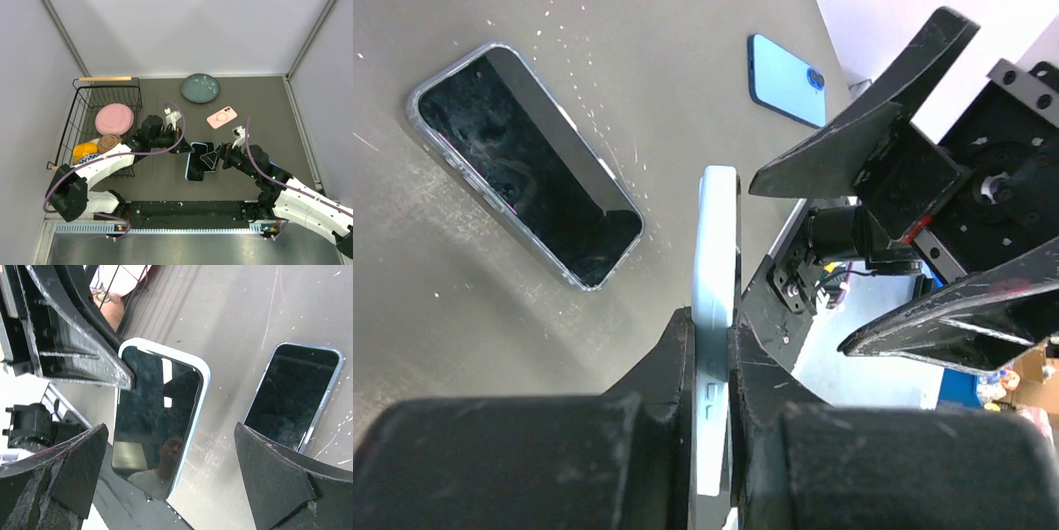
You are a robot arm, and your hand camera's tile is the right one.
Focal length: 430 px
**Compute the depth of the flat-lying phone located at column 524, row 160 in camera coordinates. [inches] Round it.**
10 inches

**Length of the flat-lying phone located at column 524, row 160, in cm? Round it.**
15 centimetres

